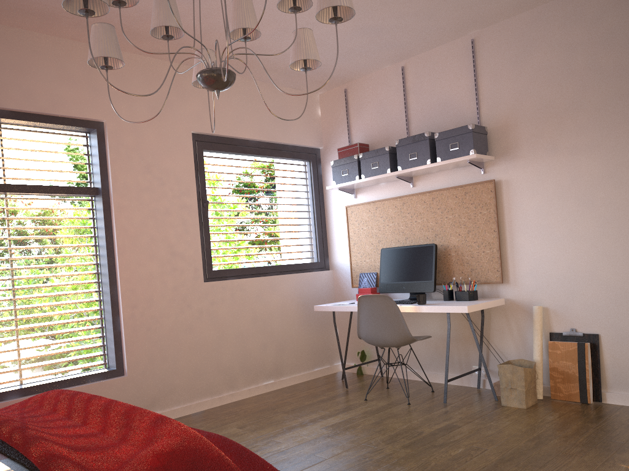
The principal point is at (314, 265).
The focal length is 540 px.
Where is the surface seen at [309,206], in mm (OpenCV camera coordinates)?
(-54, -604, 5619)

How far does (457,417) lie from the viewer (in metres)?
3.77

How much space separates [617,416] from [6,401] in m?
3.97

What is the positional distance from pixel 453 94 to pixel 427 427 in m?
2.72

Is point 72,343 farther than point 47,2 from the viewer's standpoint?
Yes

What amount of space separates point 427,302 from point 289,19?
95.9 inches

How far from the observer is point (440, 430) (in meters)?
3.54

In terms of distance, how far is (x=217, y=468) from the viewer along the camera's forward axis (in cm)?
169

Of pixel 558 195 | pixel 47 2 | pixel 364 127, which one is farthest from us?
pixel 364 127

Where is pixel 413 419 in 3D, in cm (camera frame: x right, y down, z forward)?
(69, 108, 381)

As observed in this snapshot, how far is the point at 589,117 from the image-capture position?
381 cm

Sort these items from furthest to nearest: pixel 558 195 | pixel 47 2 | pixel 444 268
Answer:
1. pixel 444 268
2. pixel 558 195
3. pixel 47 2

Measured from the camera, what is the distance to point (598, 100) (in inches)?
148

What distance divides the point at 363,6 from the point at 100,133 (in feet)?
7.05

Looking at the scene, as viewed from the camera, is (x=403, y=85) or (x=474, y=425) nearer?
(x=474, y=425)

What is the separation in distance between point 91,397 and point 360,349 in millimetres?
3450

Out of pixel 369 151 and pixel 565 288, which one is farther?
pixel 369 151

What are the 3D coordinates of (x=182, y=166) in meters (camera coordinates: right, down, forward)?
(-1.10, -0.83, 4.53)

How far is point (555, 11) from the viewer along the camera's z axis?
3.93m

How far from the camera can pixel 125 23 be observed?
12.4 feet

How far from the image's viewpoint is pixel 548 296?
13.5ft

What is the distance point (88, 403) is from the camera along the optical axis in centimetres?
232

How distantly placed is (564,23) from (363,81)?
189cm
